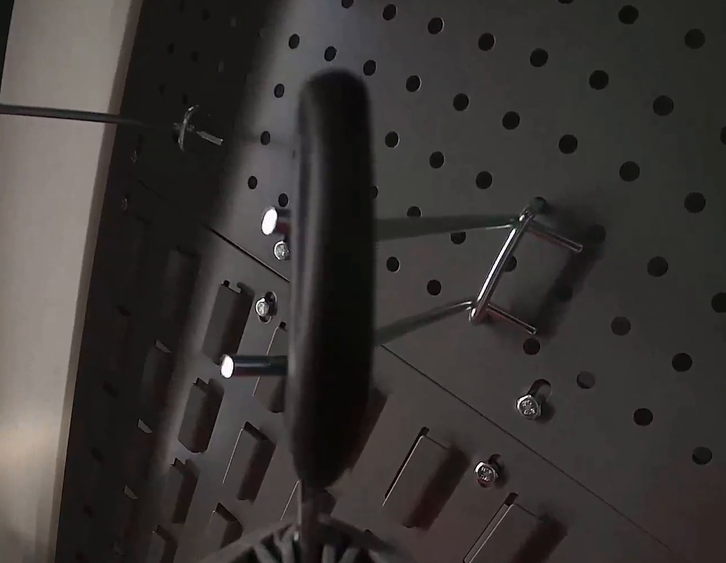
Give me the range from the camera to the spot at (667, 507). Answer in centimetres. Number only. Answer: 20.1
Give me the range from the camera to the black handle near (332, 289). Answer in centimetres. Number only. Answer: 8.1
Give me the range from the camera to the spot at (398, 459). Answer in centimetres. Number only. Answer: 26.9
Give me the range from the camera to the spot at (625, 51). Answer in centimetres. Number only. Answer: 20.5
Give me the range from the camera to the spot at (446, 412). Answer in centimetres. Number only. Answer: 25.3
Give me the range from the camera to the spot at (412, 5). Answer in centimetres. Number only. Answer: 25.1
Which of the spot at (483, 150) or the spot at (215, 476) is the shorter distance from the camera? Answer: spot at (483, 150)
